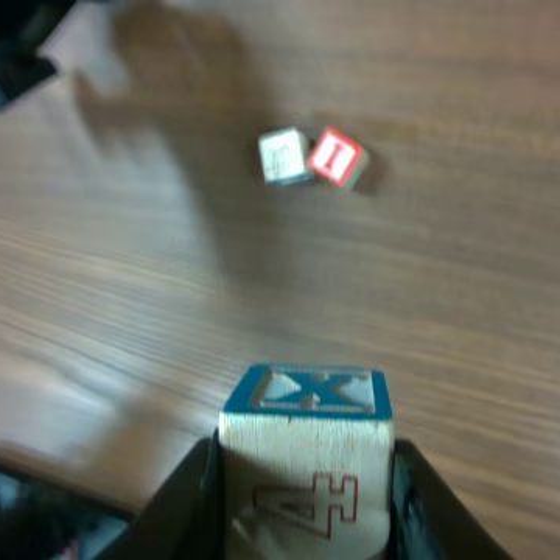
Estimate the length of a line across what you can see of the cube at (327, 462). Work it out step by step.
Actual size ≈ 2.8 cm
Edge pixels: (223, 462), (391, 462)
Apparent size = 391 − 223 = 168 px
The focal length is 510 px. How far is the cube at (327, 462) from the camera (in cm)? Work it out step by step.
Depth = focal length × actual size ÷ apparent size = 510 × 2.8 ÷ 168 = 8.5 cm
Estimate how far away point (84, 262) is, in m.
0.45
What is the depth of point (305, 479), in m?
0.09
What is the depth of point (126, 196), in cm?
43.0
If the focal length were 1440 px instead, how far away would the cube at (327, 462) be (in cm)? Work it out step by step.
Depth = focal length × actual size ÷ apparent size = 1440 × 2.8 ÷ 168 = 24.0 cm
